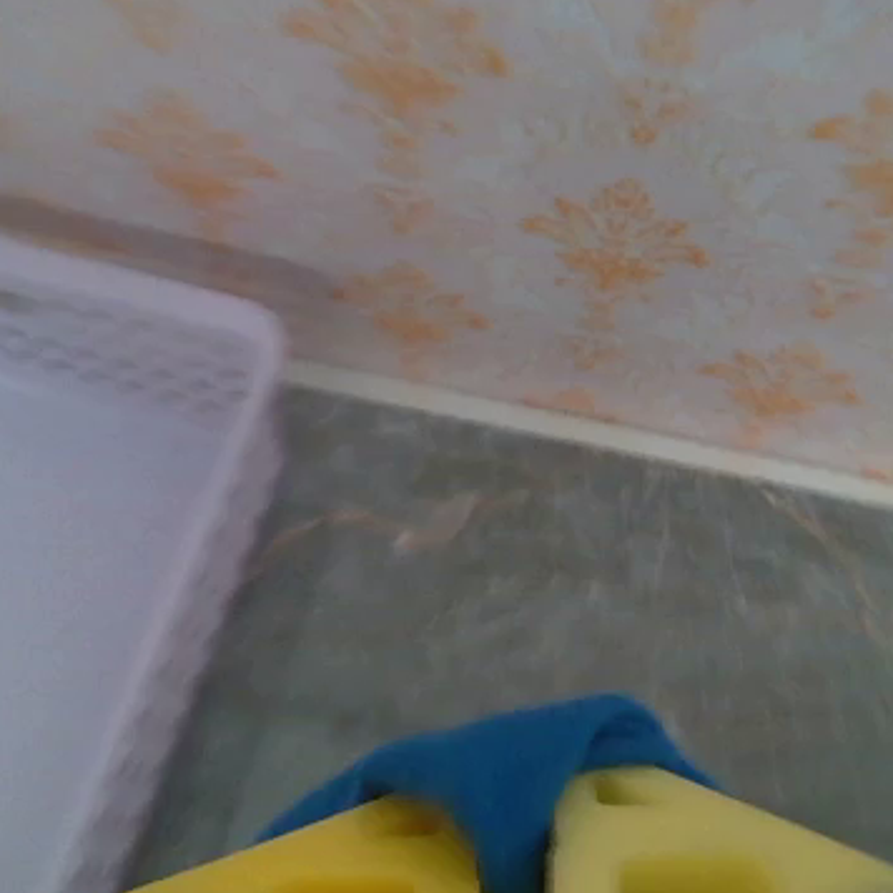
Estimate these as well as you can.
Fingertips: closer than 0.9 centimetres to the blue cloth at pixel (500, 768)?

No

